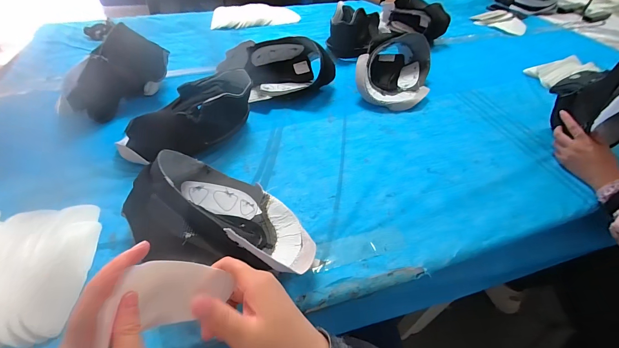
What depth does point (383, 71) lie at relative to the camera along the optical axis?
824 mm

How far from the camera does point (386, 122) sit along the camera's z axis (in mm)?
729

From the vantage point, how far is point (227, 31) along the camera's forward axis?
107.5cm

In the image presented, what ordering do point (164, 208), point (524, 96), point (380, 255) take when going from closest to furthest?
point (164, 208) < point (380, 255) < point (524, 96)

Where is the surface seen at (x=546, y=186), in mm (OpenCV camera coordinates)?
(472, 25, 593)

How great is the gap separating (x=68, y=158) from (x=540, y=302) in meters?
1.256

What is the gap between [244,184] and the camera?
1.731 feet

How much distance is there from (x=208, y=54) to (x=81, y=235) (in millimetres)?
684

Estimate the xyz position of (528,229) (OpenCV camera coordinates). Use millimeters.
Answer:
(397, 100, 538)

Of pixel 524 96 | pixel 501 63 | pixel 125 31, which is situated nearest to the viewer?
pixel 125 31

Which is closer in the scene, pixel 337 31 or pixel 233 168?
pixel 233 168

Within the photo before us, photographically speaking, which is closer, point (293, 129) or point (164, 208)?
point (164, 208)

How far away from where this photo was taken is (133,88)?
0.711 metres

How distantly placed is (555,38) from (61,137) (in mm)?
1467

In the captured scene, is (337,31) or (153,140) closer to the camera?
(153,140)

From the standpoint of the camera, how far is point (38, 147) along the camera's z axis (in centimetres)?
62.7

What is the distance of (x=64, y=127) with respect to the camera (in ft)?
2.085

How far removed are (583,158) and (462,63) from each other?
488 millimetres

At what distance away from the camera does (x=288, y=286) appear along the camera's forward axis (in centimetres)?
43.3

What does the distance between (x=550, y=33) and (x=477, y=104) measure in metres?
0.574

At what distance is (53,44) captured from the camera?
3.043 feet

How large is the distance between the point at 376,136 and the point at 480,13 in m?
0.945

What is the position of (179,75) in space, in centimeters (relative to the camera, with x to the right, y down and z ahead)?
(-37.4, -28.3, 85.4)
